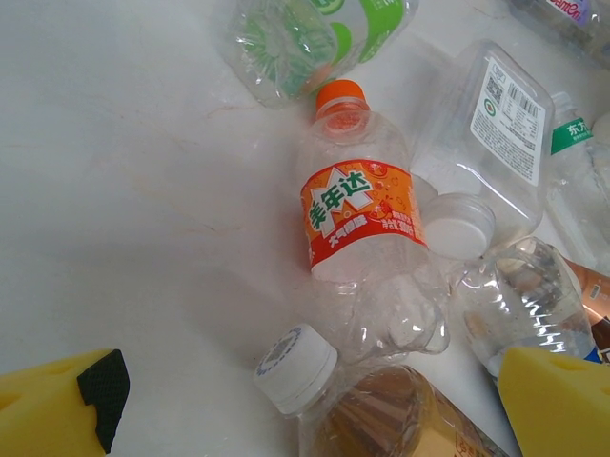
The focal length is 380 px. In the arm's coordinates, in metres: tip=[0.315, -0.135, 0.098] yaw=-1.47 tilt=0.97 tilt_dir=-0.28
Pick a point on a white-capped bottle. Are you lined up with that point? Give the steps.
White-capped bottle: at (297, 366)
Where the gripper would land, going straight down: (220, 379)
Gap right in the image ≈ 0.015 m
Gap up in the image ≈ 0.003 m
Image right, in the arm's axes = (cos(yaw), sin(yaw)) = (cos(-1.47), sin(-1.47)) = (0.101, -0.995)
Image up, in the arm's axes = (-sin(yaw), cos(yaw)) = (0.995, 0.101)
Move = gap right × image right + gap up × image up = 0.015 × (0.101, -0.995) + 0.003 × (0.995, 0.101) = (0.005, -0.015) m
New position = tip + move = (0.315, -0.135) + (0.005, -0.015) = (0.320, -0.150) m
Length of the move = √(0.005² + (-0.015)²) = 0.016 m
Lined up (within 0.02 m)? 0.016 < 0.02, so yes
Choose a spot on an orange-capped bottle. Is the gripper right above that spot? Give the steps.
Orange-capped bottle: at (362, 204)
Where the gripper would land, going straight down: (220, 379)
Gap right in the image ≈ 0.041 m
Gap up in the image ≈ 0.070 m
Image right, in the arm's axes = (cos(yaw), sin(yaw)) = (cos(-1.47), sin(-1.47)) = (0.101, -0.995)
Image up, in the arm's axes = (-sin(yaw), cos(yaw)) = (0.995, 0.101)
Move = gap right × image right + gap up × image up = 0.041 × (0.101, -0.995) + 0.070 × (0.995, 0.101) = (0.074, -0.034) m
New position = tip + move = (0.315, -0.135) + (0.074, -0.034) = (0.389, -0.169) m
Length of the move = √(0.074² + (-0.034)²) = 0.081 m
Lined up (within 0.02 m)? 0.081 ≥ 0.02, so no
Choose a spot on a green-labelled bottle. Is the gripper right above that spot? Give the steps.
Green-labelled bottle: at (315, 32)
Where the gripper would land, going straight down: (220, 379)
Gap right in the image ≈ 0.017 m
Gap up in the image ≈ 0.159 m
Image right, in the arm's axes = (cos(yaw), sin(yaw)) = (cos(-1.47), sin(-1.47)) = (0.101, -0.995)
Image up, in the arm's axes = (-sin(yaw), cos(yaw)) = (0.995, 0.101)
Move = gap right × image right + gap up × image up = 0.017 × (0.101, -0.995) + 0.159 × (0.995, 0.101) = (0.160, -0.001) m
New position = tip + move = (0.315, -0.135) + (0.160, -0.001) = (0.475, -0.136) m
Length of the move = √(0.160² + (-0.001)²) = 0.160 m
Lined up (within 0.02 m)? 0.160 ≥ 0.02, so no
